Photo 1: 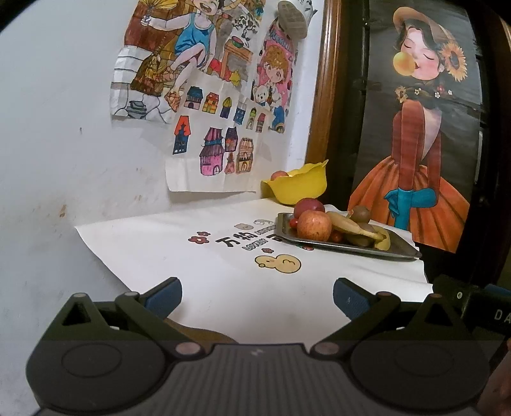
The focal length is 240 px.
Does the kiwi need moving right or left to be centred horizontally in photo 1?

left

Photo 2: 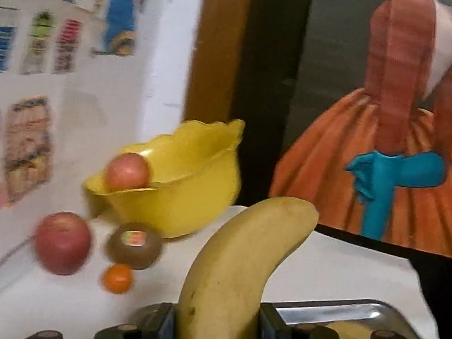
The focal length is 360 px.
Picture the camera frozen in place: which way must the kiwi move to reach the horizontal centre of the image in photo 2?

right

